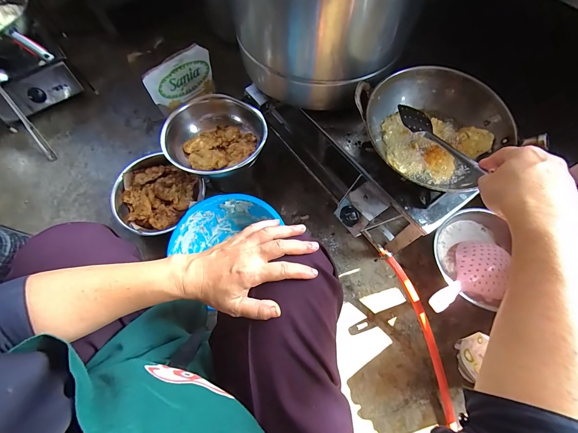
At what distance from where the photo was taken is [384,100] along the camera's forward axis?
1.995ft

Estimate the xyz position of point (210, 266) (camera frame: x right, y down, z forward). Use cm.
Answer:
(-9.1, 5.8, 31.9)

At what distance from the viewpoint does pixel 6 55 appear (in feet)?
2.946

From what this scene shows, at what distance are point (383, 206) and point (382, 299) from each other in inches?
10.46

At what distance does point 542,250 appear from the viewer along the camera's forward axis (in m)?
0.215

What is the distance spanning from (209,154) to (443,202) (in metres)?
0.590

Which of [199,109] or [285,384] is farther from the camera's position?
[199,109]

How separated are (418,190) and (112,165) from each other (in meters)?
0.943

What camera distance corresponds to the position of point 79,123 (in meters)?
0.980

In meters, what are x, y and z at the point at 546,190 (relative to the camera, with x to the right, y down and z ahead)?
(0.222, -0.023, 0.238)

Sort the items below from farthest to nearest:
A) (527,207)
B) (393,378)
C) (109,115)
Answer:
1. (109,115)
2. (393,378)
3. (527,207)

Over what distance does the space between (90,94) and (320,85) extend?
88.1cm

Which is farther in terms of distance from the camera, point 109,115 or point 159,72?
point 109,115

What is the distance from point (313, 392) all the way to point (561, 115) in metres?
1.157

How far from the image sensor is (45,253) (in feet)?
1.171

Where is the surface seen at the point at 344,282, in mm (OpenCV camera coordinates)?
(149, 178, 740)

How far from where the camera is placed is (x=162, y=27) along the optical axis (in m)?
1.096

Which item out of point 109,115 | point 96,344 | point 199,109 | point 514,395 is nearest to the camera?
point 514,395

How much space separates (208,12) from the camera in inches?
37.25

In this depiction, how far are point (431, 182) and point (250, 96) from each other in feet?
1.700

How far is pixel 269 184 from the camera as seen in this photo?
0.875 m

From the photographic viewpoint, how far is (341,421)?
0.340m

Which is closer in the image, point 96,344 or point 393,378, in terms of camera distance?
point 96,344
